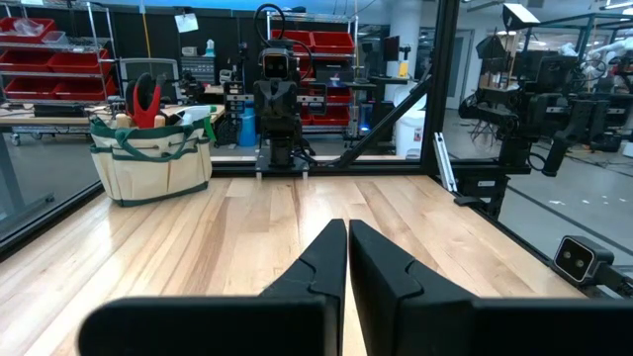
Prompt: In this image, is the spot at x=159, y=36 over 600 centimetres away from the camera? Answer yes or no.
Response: no

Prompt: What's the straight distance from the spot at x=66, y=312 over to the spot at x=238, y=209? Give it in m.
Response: 0.294 metres

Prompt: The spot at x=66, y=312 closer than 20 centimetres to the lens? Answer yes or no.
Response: no

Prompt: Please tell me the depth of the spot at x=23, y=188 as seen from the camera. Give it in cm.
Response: 281.8 centimetres

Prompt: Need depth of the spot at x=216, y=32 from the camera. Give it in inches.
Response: 174.3 inches

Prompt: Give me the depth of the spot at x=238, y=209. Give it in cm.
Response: 58.4 centimetres

